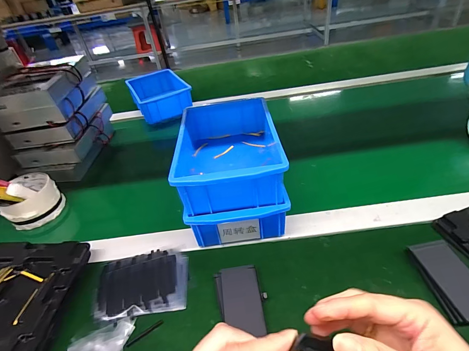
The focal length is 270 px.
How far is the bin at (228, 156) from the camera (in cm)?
39.2
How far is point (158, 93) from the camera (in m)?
0.706
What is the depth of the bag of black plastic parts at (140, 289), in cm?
34.0
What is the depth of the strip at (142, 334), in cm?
29.8
